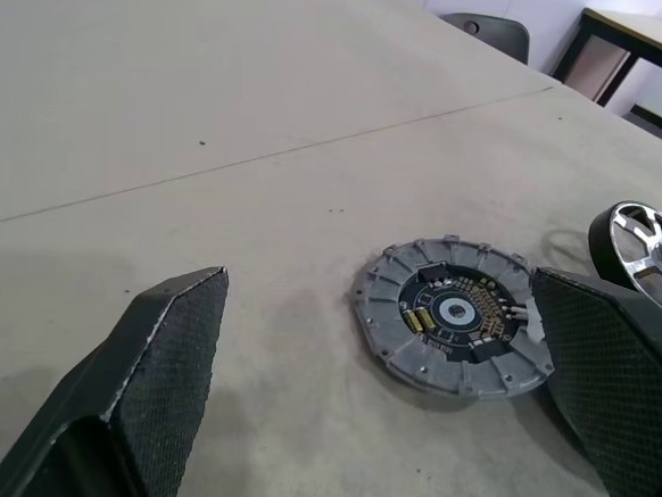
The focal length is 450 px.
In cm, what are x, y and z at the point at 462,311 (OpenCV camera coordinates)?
(5.0, 2.4, 17.1)

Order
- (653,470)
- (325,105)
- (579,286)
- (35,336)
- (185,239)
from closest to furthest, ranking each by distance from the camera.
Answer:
(653,470), (579,286), (35,336), (185,239), (325,105)

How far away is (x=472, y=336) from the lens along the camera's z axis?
0.163 m

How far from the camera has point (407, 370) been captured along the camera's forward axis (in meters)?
0.149

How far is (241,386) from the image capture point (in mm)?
141

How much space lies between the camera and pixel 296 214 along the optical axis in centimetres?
21.1

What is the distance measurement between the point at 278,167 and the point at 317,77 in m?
0.139

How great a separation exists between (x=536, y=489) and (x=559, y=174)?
25.5 centimetres

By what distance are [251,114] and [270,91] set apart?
0.131ft

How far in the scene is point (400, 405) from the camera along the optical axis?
0.491ft

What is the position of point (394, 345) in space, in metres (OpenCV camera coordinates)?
(0.022, 0.034, 0.157)

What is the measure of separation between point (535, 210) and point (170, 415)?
0.263 meters

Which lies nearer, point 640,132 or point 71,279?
point 71,279

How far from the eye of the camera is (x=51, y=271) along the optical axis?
0.154m

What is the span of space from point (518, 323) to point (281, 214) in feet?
0.366

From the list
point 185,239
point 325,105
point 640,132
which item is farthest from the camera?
point 640,132

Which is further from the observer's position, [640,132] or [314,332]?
[640,132]

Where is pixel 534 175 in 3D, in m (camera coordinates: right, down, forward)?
(0.146, -0.052, 0.317)

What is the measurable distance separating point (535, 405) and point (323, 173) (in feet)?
0.495

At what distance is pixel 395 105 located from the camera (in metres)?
0.344

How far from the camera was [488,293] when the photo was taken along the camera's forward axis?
0.178m

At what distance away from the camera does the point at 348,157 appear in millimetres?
264

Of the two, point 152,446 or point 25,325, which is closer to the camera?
point 152,446
